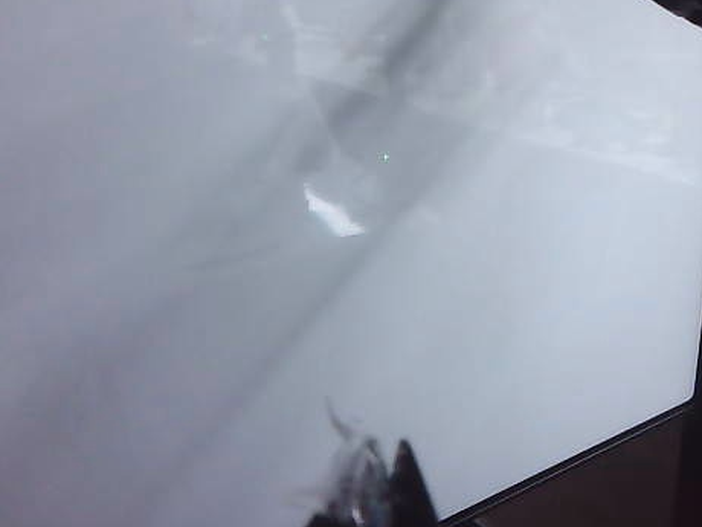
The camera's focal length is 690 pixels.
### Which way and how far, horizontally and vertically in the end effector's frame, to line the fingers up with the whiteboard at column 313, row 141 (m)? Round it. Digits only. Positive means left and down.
(0.08, 0.11)

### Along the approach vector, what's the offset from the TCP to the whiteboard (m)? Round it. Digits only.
0.35

